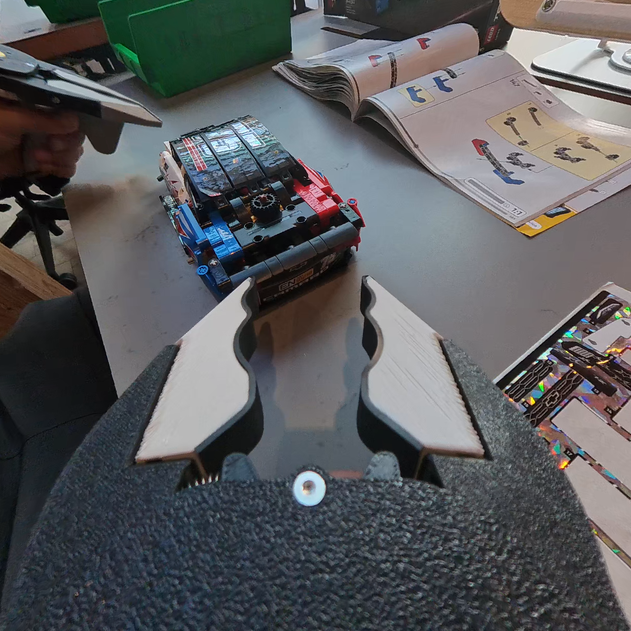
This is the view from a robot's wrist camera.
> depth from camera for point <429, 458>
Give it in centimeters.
approximately 6.3cm
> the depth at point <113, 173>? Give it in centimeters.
approximately 35.3cm
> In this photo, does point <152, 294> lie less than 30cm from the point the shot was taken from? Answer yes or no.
yes
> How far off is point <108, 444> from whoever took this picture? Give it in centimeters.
approximately 6.2cm
